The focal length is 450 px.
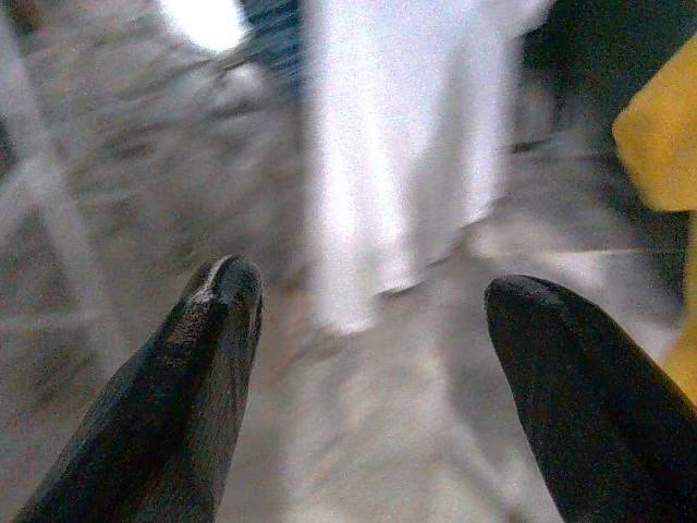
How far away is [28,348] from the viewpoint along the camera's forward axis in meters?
0.90

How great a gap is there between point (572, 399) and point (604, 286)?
0.90 metres

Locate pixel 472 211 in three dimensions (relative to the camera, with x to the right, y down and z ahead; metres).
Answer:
(0.205, -0.085, 0.743)

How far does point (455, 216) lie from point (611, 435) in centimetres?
68.3

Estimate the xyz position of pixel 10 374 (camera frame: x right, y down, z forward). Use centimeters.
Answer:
(-67.8, 22.2, 87.1)

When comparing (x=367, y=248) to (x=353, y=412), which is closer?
(x=367, y=248)

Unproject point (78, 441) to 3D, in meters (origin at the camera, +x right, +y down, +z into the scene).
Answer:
(-0.035, 0.023, 0.056)

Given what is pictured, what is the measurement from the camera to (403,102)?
1.648 ft

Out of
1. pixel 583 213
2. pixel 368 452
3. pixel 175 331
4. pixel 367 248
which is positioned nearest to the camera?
pixel 175 331

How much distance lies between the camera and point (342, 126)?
48.9 centimetres

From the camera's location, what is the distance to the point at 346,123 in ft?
1.59

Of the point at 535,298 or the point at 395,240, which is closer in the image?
the point at 535,298

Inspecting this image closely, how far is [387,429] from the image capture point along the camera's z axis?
753 mm

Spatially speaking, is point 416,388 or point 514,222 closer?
point 416,388

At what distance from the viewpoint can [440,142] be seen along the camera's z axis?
23.09 inches

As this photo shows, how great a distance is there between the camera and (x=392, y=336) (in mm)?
843

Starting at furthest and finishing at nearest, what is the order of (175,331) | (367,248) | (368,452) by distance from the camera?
(368,452) → (367,248) → (175,331)

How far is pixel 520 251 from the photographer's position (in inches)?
36.00

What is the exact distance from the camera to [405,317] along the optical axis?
861 millimetres

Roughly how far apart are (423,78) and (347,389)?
0.54 meters

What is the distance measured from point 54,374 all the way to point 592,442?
40.42 inches

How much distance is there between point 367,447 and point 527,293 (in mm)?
724

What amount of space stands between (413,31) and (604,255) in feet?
2.16
